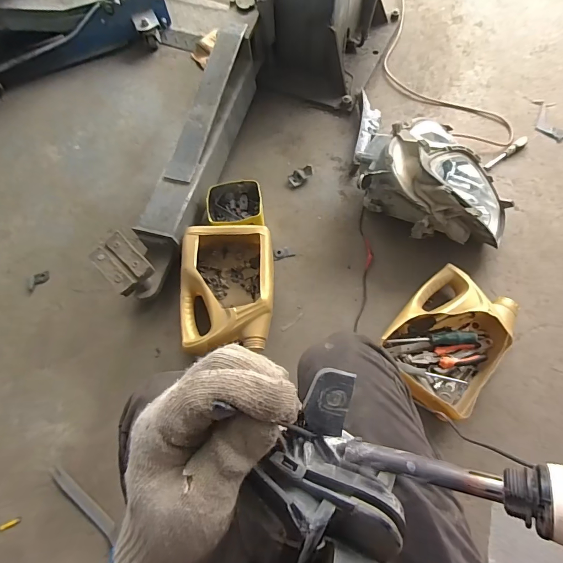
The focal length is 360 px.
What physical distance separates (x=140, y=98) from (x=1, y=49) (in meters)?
0.560

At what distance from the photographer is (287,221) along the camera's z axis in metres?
0.941

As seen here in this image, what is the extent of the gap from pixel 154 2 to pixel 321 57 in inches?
24.33

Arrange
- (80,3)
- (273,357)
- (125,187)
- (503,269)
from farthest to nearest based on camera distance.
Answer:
1. (80,3)
2. (125,187)
3. (503,269)
4. (273,357)

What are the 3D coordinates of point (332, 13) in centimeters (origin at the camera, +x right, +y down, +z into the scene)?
(13.9, -73.1, 97.5)

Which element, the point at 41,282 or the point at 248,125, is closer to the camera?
the point at 41,282

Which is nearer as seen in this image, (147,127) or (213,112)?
(213,112)

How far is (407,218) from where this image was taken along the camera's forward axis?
0.851 meters

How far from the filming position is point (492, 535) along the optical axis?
65.7 cm

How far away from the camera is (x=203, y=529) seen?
0.574 ft

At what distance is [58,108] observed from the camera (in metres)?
1.178

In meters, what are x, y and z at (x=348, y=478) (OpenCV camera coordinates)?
(0.034, 0.099, 0.180)

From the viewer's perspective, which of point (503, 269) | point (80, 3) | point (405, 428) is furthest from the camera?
point (80, 3)

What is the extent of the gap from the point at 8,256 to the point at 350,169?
933 mm

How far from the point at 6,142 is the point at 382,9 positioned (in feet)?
4.310

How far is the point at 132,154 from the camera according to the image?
1.053m

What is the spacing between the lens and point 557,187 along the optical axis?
0.956 metres

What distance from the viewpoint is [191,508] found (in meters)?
0.173

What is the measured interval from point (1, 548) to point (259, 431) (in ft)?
2.810

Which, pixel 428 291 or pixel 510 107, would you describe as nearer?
pixel 428 291

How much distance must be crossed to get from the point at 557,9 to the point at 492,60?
39.2cm

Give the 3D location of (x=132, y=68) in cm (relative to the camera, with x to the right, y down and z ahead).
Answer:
(-51.4, -73.3, 123.1)

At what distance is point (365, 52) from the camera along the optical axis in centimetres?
117.7
